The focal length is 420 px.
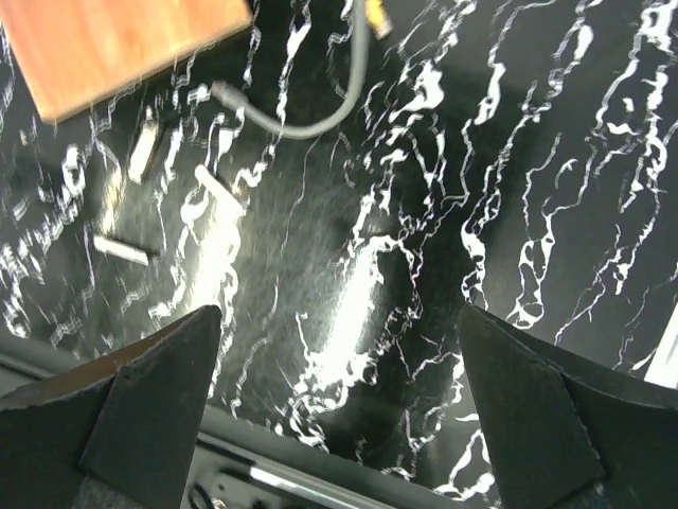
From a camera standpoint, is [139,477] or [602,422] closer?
[602,422]

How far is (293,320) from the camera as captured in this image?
39.4 centimetres

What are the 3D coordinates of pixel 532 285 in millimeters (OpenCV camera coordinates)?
(167, 24, 365)

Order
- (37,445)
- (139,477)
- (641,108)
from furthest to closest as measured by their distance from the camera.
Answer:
(641,108) > (139,477) > (37,445)

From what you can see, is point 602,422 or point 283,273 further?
point 283,273

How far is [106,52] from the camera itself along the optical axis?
379 millimetres

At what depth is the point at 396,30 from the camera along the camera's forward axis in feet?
1.178

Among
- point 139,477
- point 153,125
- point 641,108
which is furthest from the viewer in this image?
point 153,125

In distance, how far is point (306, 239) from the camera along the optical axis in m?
0.386

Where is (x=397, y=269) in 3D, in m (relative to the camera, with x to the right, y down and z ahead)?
(0.050, 0.010, 0.378)

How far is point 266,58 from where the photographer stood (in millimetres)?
375

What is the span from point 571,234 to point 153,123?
39.5 cm

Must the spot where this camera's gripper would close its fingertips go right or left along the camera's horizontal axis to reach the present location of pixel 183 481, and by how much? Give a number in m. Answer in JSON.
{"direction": "left", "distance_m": 0.043}

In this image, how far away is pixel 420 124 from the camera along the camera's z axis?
1.195 ft

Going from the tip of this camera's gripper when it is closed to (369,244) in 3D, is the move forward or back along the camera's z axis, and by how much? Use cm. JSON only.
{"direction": "forward", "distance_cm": 23.0}

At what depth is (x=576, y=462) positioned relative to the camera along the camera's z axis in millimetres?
75

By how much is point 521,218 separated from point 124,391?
348 millimetres

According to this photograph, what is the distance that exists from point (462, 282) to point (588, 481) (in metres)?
0.307

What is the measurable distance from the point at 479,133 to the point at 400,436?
0.287m

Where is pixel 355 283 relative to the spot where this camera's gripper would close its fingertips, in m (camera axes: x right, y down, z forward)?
(0.013, 0.003, 0.235)

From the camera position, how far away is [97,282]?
1.364 feet

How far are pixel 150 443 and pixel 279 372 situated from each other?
0.314 m

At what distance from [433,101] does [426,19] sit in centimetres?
7.0

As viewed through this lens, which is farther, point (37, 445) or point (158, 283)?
point (158, 283)

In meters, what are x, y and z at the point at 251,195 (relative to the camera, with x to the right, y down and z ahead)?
(-0.086, -0.059, 0.388)

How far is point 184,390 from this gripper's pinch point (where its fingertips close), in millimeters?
57

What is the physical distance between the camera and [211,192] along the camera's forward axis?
15.45 inches
